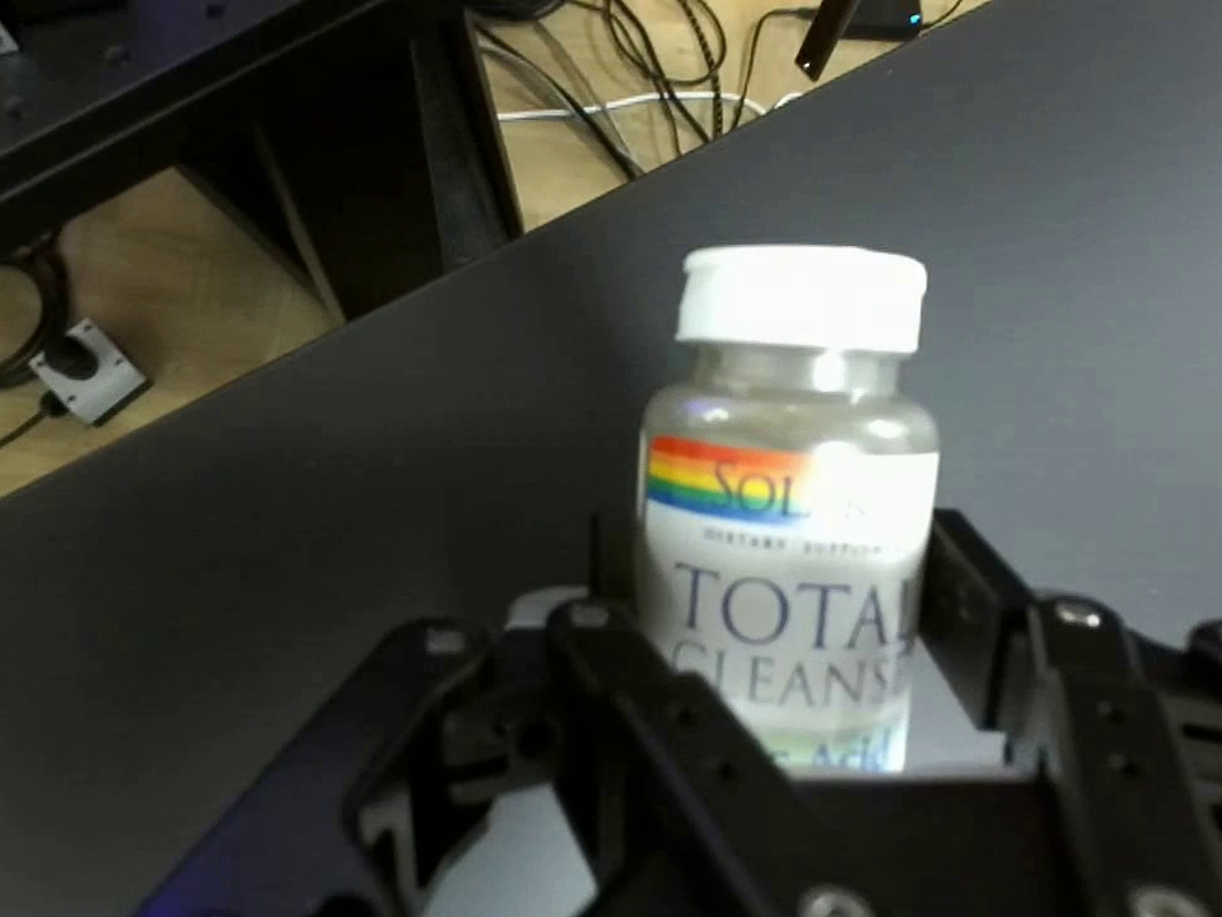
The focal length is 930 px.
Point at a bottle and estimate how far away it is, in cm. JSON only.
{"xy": [798, 562], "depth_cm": 13.9}
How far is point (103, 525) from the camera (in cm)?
24.5
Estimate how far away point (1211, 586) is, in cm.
27.8
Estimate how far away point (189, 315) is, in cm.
104.8
